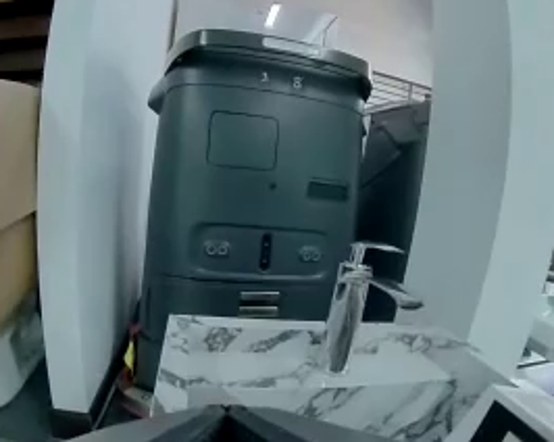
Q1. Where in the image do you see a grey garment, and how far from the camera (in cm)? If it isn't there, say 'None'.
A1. None

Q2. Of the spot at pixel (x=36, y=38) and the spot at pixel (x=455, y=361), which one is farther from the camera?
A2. The spot at pixel (x=36, y=38) is further.

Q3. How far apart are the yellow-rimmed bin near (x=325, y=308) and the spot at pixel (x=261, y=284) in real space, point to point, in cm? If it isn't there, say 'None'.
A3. None

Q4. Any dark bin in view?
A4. Yes.

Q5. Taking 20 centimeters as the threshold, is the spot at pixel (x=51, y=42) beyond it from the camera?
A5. Yes.

